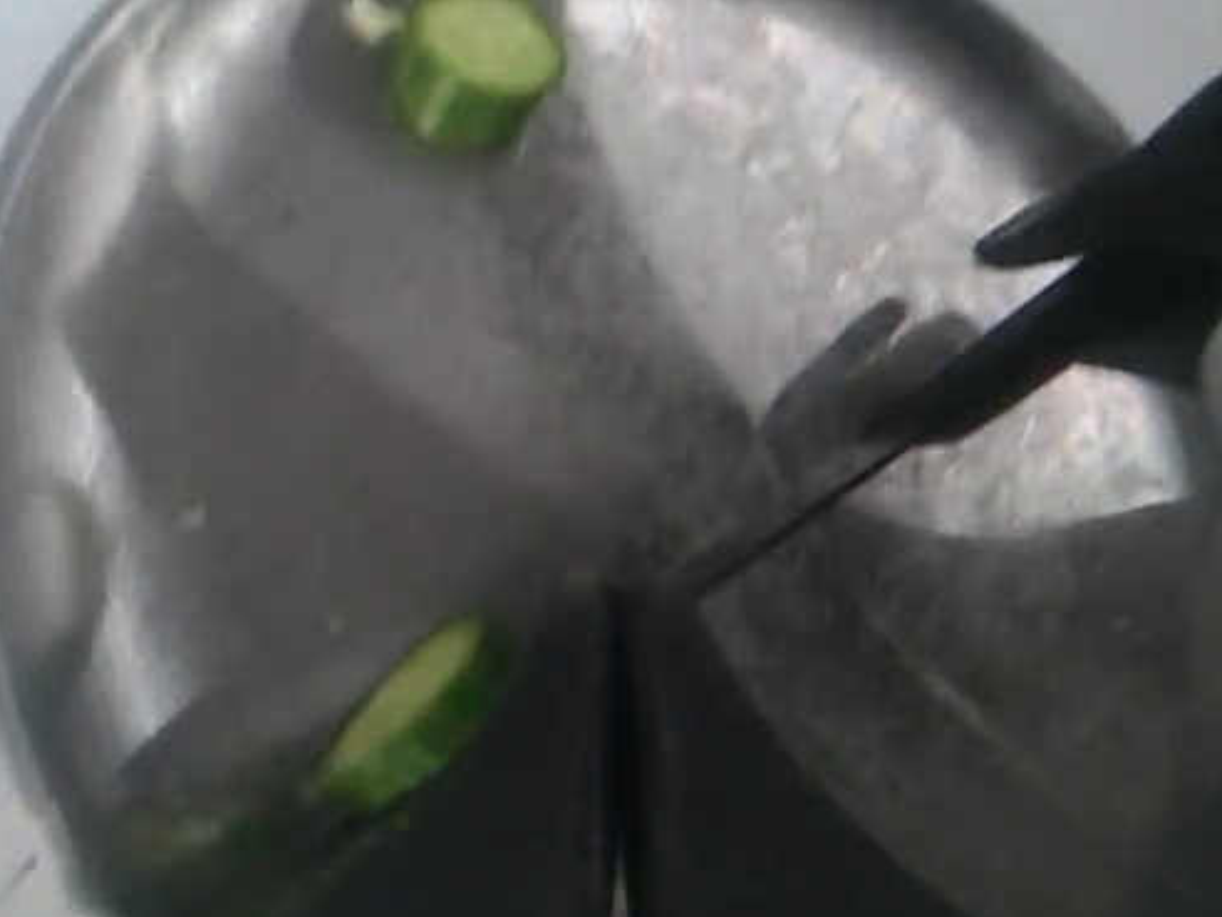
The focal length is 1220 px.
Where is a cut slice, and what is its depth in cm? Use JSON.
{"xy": [435, 702], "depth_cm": 16.6}
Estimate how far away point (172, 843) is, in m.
0.155
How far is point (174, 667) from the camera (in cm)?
16.5
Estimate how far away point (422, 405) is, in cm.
19.7
